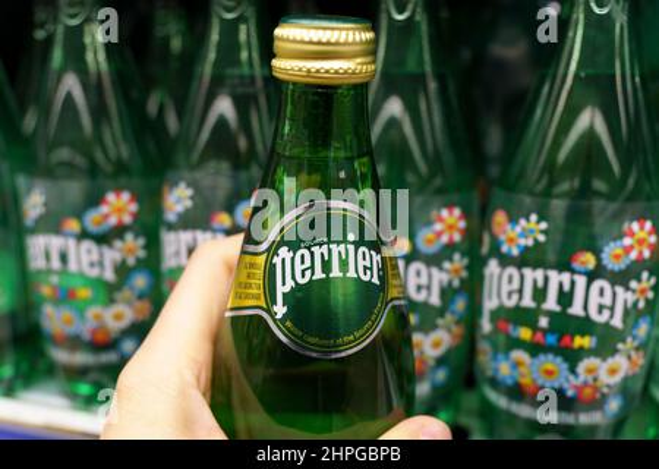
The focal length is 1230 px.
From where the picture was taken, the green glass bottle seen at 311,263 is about 39.2 centimeters away.
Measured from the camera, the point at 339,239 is 39.5 centimeters away.
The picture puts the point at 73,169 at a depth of 51.8 centimeters.
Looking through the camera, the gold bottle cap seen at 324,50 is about 36.2 centimeters away.
